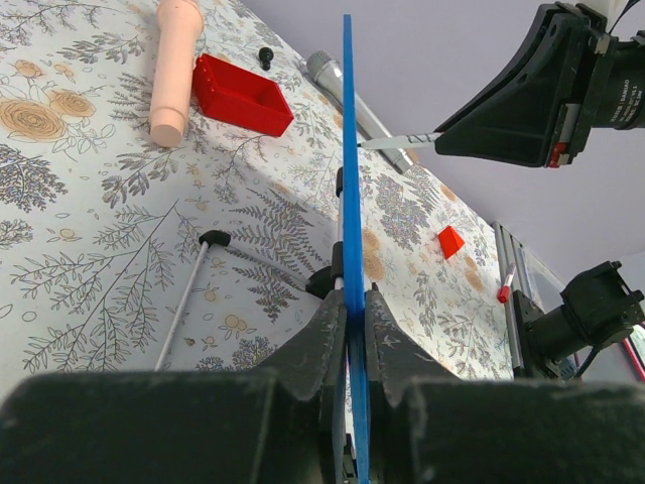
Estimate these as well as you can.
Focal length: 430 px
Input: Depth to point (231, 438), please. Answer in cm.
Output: 3.2
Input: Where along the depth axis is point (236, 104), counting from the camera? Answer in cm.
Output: 45.6
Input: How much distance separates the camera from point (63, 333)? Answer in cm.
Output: 24.6
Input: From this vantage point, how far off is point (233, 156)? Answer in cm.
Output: 44.3
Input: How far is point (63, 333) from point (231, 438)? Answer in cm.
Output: 25.5
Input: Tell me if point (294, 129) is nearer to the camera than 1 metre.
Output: yep
